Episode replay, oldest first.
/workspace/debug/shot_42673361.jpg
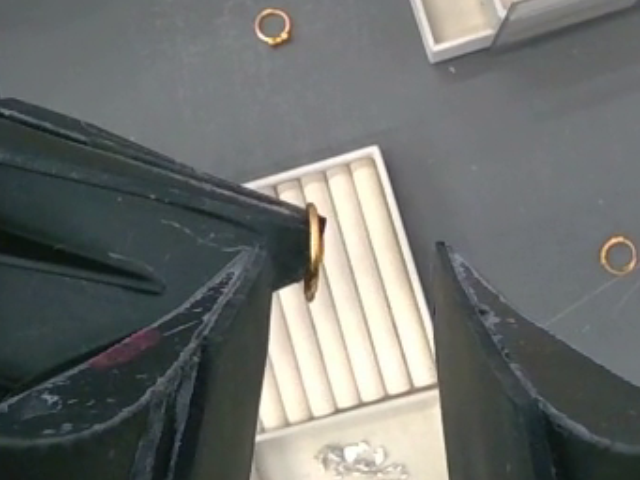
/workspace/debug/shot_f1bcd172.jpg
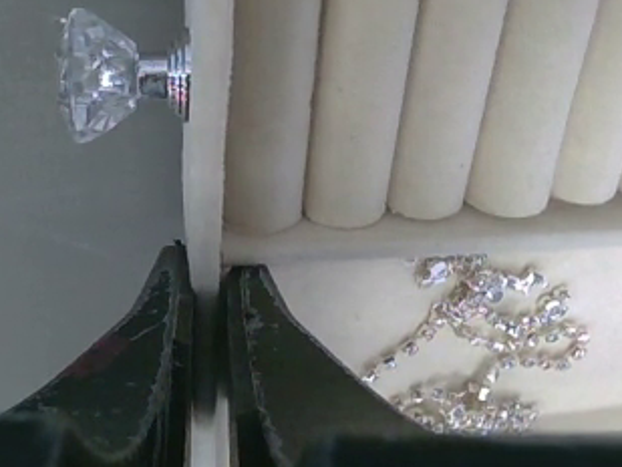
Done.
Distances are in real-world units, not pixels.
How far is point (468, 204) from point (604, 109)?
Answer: Just about 38 millimeters.
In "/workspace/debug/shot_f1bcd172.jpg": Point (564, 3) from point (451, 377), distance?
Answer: Somewhere around 118 millimeters.
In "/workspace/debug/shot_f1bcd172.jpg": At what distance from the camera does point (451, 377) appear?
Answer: I'd estimate 241 millimeters.
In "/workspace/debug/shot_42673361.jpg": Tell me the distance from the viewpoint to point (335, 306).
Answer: Roughly 446 millimeters from the viewpoint.
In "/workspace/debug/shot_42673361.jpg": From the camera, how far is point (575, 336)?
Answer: It's 446 millimeters away.
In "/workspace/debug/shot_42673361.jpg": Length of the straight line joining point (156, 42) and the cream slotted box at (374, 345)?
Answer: 236 millimeters or so.
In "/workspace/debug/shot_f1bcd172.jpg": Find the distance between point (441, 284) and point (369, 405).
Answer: It comes to 142 millimeters.
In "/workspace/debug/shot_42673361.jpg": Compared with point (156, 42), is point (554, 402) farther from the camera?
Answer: no
